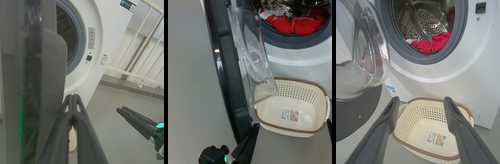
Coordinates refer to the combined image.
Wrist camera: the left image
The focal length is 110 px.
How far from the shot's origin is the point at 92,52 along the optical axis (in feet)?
1.603

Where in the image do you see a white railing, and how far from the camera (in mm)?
(154, 45), 1569 mm

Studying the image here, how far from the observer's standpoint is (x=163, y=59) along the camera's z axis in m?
1.696

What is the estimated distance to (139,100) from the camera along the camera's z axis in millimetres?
1562

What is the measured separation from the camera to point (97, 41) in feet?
1.529

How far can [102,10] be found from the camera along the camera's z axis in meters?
0.417

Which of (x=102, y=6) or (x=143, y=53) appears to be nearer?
(x=102, y=6)

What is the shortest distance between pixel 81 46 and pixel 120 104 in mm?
999

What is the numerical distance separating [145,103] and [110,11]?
57.91 inches

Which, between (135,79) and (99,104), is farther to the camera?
(135,79)

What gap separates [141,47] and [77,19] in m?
1.393

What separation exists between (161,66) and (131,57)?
0.539m

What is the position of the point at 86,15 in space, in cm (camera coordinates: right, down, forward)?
(1.6, -24.6, 41.8)

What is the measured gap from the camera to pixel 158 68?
69.12 inches

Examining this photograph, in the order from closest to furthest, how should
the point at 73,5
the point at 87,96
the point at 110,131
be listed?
the point at 73,5
the point at 87,96
the point at 110,131

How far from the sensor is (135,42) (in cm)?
151.6

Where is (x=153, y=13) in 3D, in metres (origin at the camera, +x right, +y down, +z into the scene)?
(0.840, -0.801, 1.366)

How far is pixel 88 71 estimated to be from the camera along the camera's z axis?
52.2 centimetres
